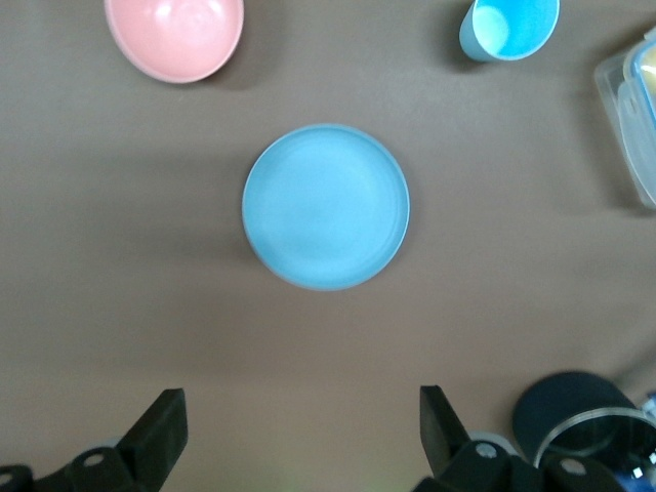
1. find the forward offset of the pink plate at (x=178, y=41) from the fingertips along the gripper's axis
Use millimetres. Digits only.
307
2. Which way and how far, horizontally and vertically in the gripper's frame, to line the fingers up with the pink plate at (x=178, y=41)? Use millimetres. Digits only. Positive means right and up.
(-155, 256)
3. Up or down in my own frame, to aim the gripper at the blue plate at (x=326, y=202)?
up
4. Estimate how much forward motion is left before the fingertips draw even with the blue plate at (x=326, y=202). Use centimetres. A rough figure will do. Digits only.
34
